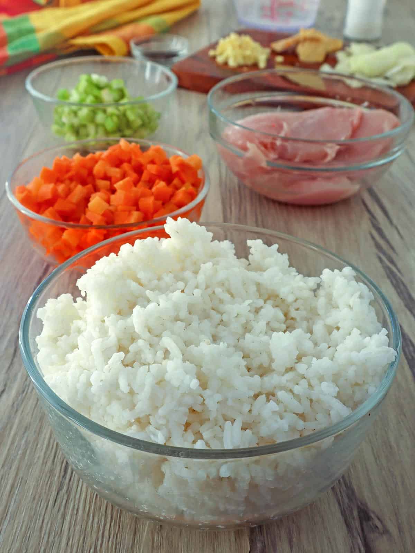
Is the clear glass bowl at 204,469 small enough across to fit a 23cm opening? Yes or no?
yes
I'm wondering whether the large glass bowl of rice at 211,368 is less wide than 10cm. Yes or no?
no
Determine the length of the diced celery at 102,116.
~9.3cm
